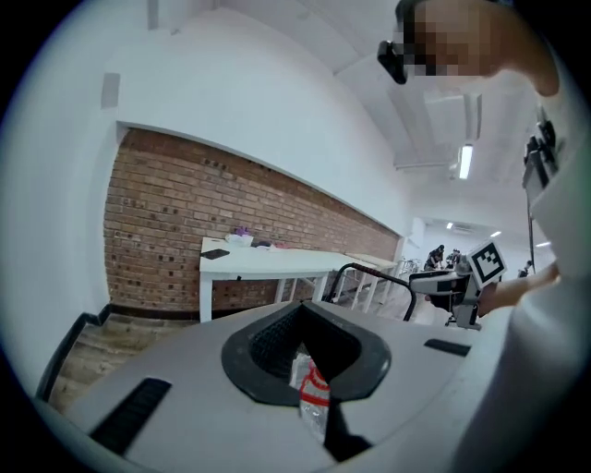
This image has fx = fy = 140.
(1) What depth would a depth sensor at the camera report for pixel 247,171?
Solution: The camera sees pixel 247,171 at a depth of 1.05 metres.
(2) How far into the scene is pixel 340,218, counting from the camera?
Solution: Pixel 340,218 is at a depth of 1.83 metres.
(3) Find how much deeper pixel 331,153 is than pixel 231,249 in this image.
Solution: Subtracting the depth of pixel 231,249 from that of pixel 331,153 gives 0.56 metres.
